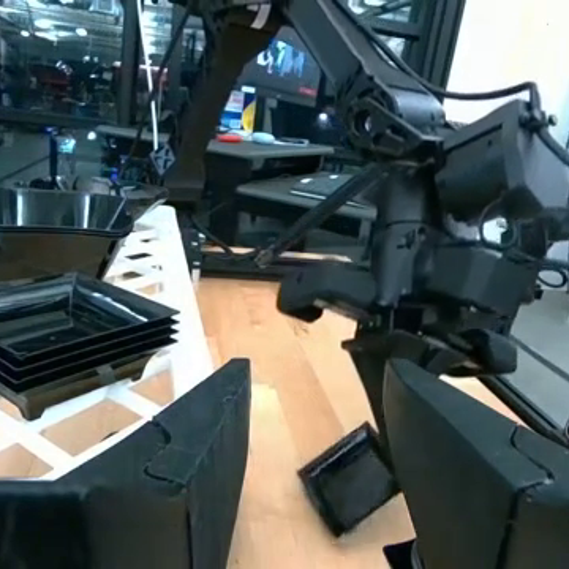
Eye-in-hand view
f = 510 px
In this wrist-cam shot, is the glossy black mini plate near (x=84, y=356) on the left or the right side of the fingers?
Left.

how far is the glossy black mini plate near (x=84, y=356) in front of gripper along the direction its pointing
0.046 meters.

